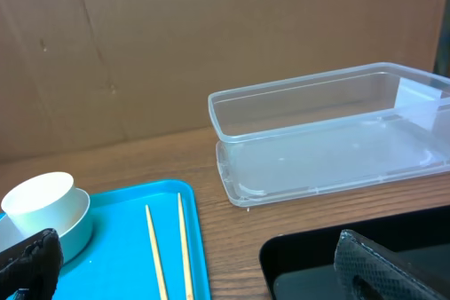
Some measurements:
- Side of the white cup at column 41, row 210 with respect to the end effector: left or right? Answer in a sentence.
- Aligning the TCP with the white cup at column 41, row 210 requires a shift to the left.
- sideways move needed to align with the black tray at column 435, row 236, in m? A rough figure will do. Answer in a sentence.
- The off-center distance of the black tray at column 435, row 236 from the gripper centerline is 0.23 metres to the right.
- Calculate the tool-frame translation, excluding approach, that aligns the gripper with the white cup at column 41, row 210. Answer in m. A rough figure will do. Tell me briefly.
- Go 0.17 metres to the left and 0.12 metres down.
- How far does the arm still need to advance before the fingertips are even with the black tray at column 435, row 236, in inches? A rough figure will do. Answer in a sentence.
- Looking down the gripper's axis, the fingertips are behind the black tray at column 435, row 236 by 6 inches.
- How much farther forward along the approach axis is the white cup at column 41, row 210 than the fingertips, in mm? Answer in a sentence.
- In the pointing direction, the distance still to close between the jaws and the white cup at column 41, row 210 is 172 millimetres.
